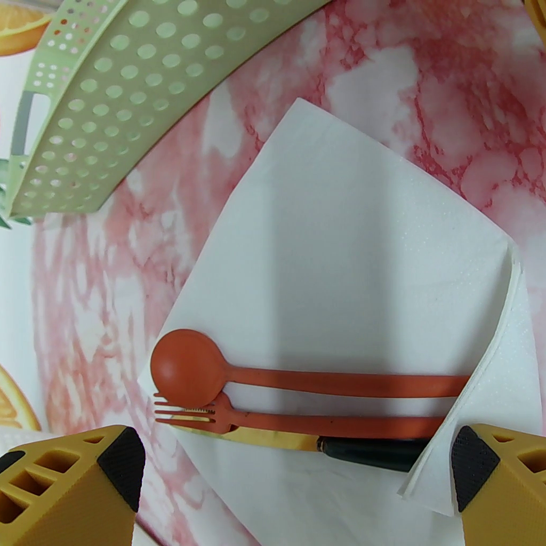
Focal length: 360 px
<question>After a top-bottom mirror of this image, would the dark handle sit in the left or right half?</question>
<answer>right</answer>
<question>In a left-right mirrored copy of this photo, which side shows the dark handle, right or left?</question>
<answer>left</answer>
